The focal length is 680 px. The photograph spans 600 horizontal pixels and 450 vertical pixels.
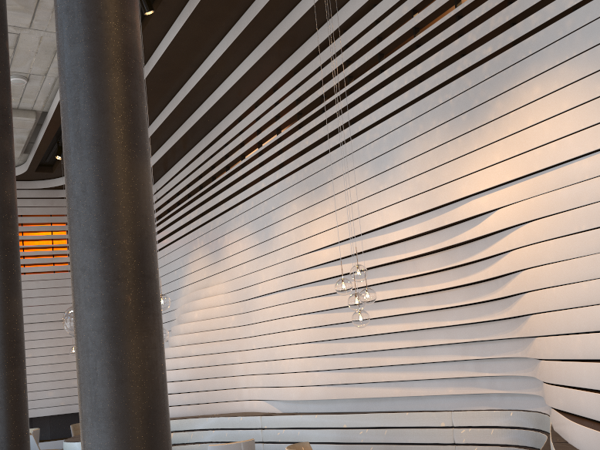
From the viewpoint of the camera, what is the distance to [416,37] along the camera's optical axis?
660cm

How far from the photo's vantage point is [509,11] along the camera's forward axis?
5536 mm

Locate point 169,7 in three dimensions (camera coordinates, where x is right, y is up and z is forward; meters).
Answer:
(-1.56, 2.60, 8.46)

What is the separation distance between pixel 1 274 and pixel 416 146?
4229mm

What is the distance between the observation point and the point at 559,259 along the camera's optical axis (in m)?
5.02

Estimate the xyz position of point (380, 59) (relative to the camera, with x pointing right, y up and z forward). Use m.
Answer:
(0.84, 1.71, 7.22)

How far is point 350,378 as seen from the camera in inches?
312

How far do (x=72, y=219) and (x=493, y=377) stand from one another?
4982mm

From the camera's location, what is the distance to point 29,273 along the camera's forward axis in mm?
14776

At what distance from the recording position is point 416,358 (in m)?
7.22

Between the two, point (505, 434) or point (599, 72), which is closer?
point (599, 72)

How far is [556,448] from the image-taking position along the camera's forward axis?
422 cm

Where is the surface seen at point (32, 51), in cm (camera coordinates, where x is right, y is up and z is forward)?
(-366, 237, 967)

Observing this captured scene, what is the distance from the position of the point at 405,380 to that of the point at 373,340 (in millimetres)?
570

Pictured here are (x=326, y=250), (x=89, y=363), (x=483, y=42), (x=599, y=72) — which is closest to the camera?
(x=89, y=363)

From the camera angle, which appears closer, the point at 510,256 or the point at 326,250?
the point at 510,256

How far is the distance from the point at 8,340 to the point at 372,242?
12.4ft

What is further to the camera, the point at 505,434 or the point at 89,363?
the point at 505,434

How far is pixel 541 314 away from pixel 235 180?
6.03 meters

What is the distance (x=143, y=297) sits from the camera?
9.53 ft

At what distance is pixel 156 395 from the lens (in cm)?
285

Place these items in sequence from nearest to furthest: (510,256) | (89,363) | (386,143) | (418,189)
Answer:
1. (89,363)
2. (510,256)
3. (418,189)
4. (386,143)

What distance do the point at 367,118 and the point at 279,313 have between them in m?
3.00
